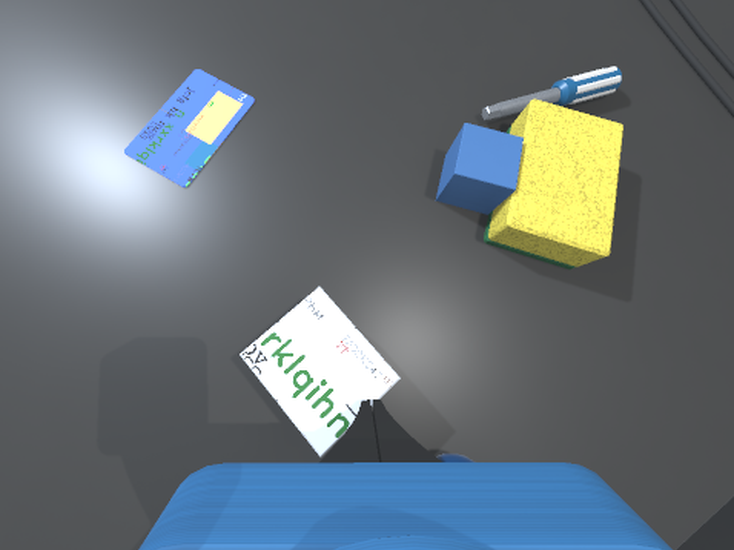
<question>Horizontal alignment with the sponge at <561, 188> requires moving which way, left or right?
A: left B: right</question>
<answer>B</answer>
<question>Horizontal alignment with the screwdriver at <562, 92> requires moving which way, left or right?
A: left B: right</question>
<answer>B</answer>
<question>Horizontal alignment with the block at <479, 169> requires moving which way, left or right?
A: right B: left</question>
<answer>A</answer>
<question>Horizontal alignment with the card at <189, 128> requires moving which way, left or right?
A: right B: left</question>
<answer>B</answer>
